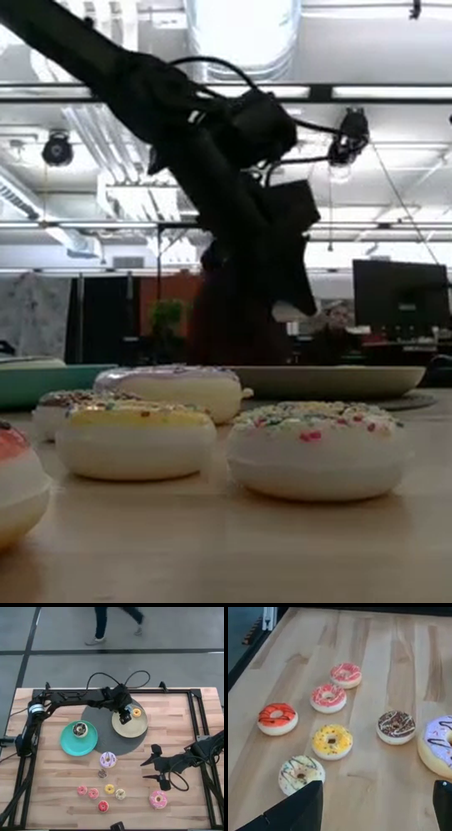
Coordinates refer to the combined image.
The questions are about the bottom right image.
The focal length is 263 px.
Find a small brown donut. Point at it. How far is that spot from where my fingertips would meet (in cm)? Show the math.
Where the fingertips would meet: at (384, 794), depth ≈ 10.9 cm
Small brown donut: at (397, 727), depth ≈ 31.7 cm
Forward = object depth − fingertip depth = 31.7 − 10.9 = 20.8 cm
Right of the fingertips ≈ 3.5 cm
Down from the fingertips ≈ -4.6 cm
Straight-line distance = √(forward² + right² + down²) = √(20.8² + 3.5² + (-4.6)²) = 21.6 cm
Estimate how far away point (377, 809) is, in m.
0.267
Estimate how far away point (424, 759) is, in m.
0.293
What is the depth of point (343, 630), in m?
0.507
